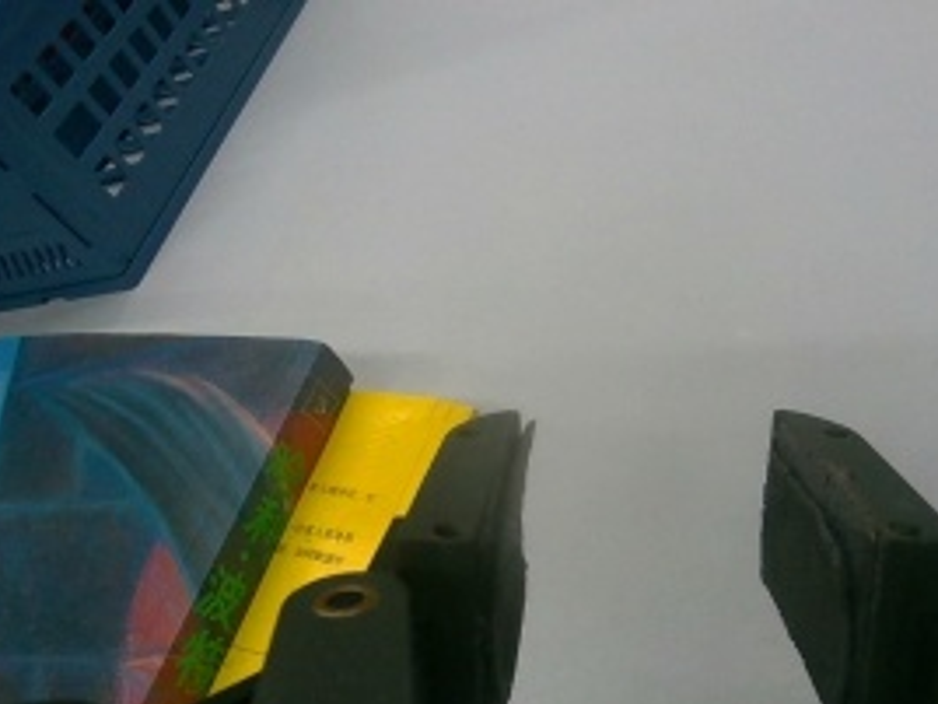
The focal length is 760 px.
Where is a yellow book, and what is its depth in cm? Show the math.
Position in the image: (344, 474)
Edge pixels: (213, 682), (418, 397)
Size in pixels = √((418 − 213)² + (682 − 397)²) = 351 px
Physical size ≈ 8.0 cm
Distance from the camera = focal length × physical size / size in pixels = 760 × 8.0 / 351 = 17.3 cm
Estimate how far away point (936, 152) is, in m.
0.22
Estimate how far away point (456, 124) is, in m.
0.30
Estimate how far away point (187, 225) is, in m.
0.31
